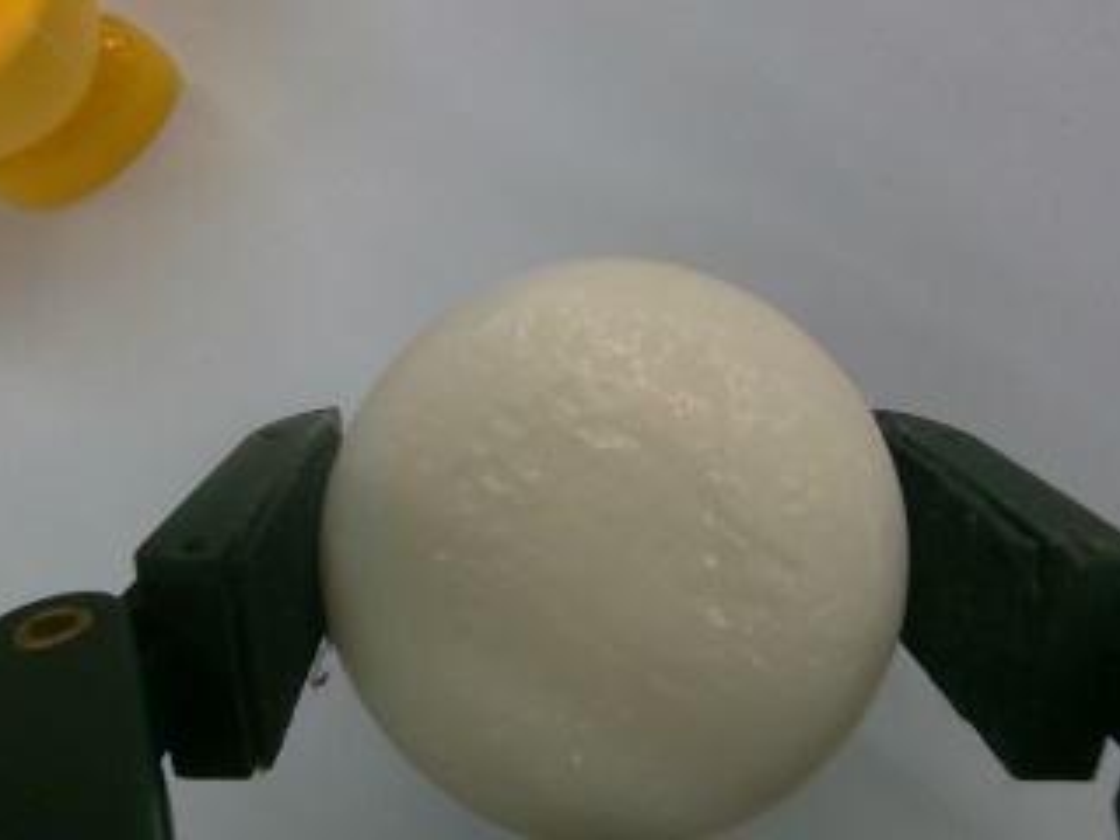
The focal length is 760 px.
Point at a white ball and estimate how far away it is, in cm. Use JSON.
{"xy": [617, 540], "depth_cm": 7.3}
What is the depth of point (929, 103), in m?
0.152
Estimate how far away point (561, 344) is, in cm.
7.5
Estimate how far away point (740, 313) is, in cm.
7.9
